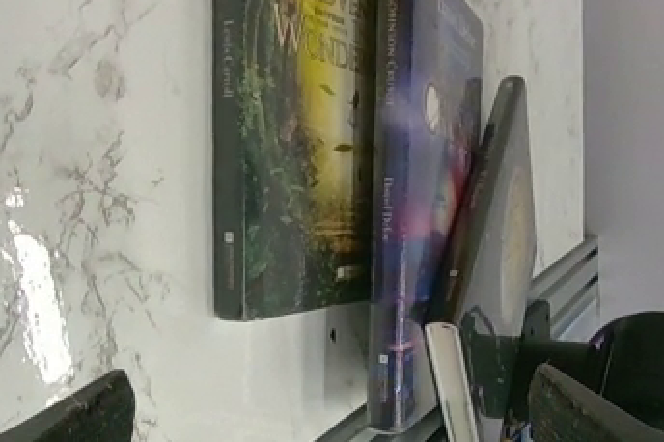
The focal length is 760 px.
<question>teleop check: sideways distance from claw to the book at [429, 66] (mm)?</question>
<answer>Around 45 mm to the right.</answer>
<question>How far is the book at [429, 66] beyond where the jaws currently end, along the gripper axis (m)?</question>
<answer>Estimated 0.216 m.</answer>
